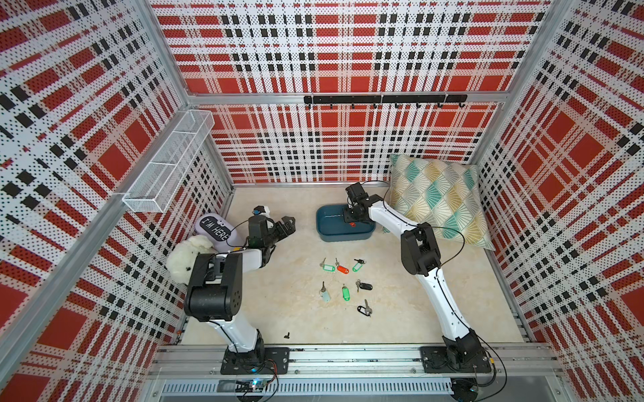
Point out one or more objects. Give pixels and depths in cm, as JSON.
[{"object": "key with flat green tag", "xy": [329, 268], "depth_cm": 95.2}, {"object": "black key with green tag", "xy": [357, 266], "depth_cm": 95.7}, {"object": "white wire mesh shelf", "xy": [154, 189], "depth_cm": 70.1}]
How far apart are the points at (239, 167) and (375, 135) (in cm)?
67.4
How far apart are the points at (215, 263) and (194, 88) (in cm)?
71.3
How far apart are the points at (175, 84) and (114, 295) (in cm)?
69.2
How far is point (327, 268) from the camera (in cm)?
95.1
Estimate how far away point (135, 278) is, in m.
0.688
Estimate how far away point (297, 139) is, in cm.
109.5
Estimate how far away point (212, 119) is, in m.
0.918
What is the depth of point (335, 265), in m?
0.958
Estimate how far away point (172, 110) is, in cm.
86.3
